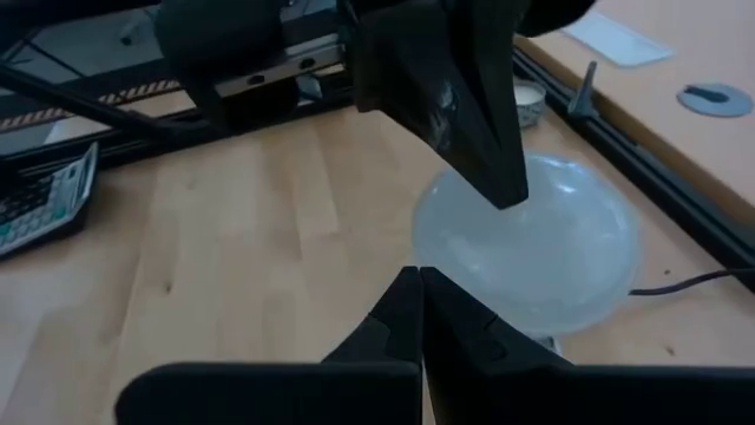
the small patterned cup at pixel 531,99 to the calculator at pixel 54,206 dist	57.0 cm.
